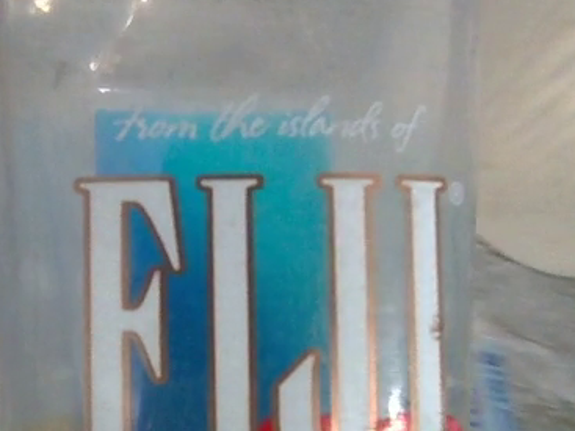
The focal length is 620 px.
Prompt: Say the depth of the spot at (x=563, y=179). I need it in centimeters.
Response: The estimated depth of the spot at (x=563, y=179) from the camera is 31.8 cm.

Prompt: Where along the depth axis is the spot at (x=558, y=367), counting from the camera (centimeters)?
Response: The spot at (x=558, y=367) lies at roughly 35.7 cm from the camera.

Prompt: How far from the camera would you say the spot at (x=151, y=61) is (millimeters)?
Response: Seen from the camera, the spot at (x=151, y=61) lies at a depth of 54 mm.

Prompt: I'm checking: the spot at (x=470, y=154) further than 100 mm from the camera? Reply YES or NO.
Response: YES

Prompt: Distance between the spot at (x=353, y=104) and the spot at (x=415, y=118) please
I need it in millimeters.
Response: The distance of the spot at (x=353, y=104) from the spot at (x=415, y=118) is about 6 mm.

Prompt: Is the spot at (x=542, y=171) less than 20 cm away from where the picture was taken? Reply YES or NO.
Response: NO

